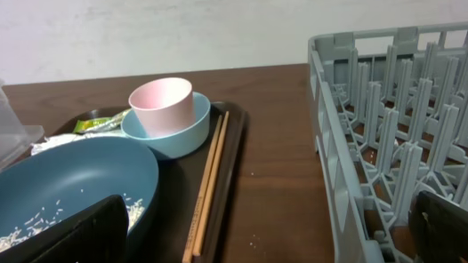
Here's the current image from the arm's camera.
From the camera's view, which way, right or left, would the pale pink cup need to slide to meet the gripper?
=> right
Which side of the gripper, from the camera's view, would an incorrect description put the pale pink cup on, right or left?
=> right
